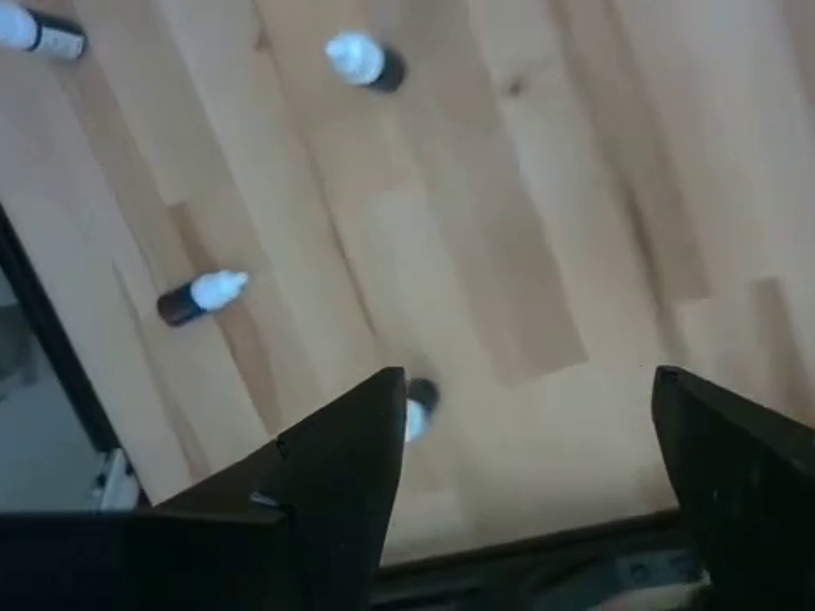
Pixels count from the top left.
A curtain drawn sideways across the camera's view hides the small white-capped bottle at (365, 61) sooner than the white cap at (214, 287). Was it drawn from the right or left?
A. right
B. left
A

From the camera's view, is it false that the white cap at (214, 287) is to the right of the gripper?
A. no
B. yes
B

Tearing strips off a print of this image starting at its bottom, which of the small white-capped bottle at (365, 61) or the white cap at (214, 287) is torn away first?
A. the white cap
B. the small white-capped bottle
A

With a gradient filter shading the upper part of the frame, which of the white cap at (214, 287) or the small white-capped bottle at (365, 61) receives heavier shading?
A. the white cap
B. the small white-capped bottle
B

